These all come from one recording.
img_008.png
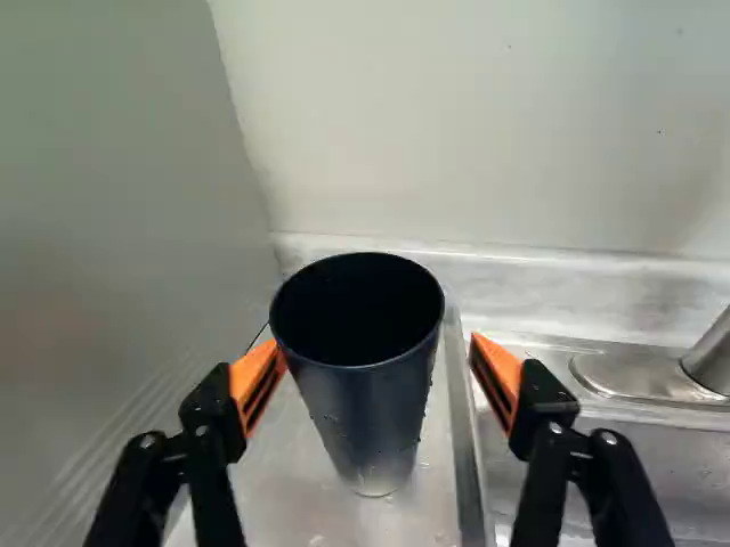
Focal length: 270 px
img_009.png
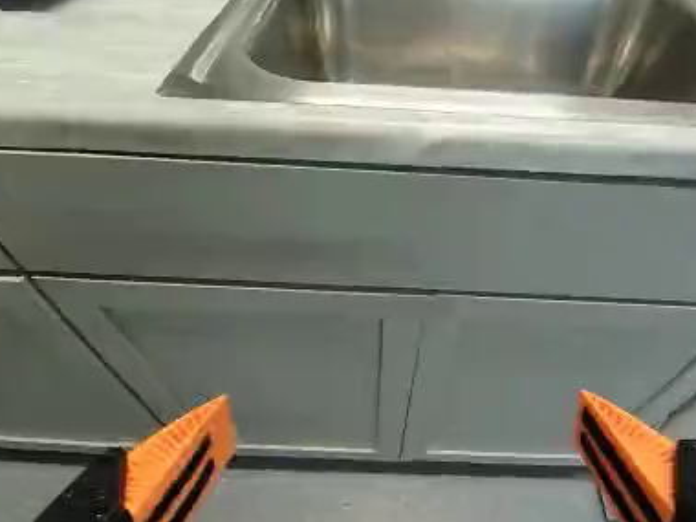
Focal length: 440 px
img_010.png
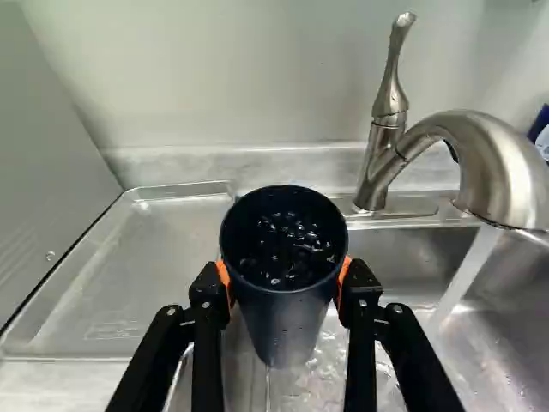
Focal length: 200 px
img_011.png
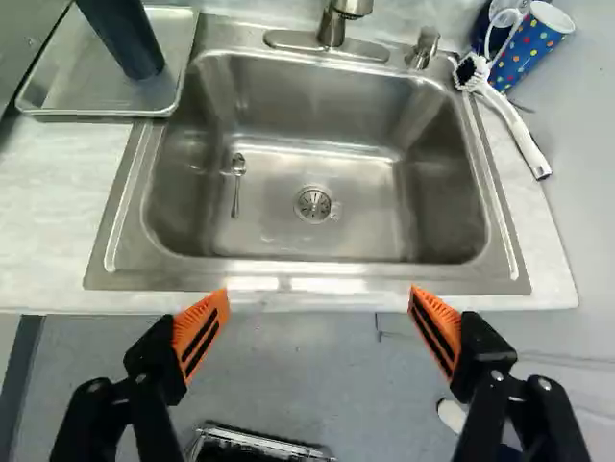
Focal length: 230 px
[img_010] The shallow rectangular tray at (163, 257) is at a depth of 32 centimetres.
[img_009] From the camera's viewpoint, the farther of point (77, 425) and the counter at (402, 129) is point (77, 425).
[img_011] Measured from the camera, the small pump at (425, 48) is 45 centimetres away.
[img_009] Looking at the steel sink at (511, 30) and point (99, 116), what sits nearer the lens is point (99, 116).
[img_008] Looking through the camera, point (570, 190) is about 29 centimetres away.
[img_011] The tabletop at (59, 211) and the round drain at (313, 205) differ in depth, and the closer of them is the tabletop.
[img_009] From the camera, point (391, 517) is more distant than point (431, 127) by 53 centimetres.
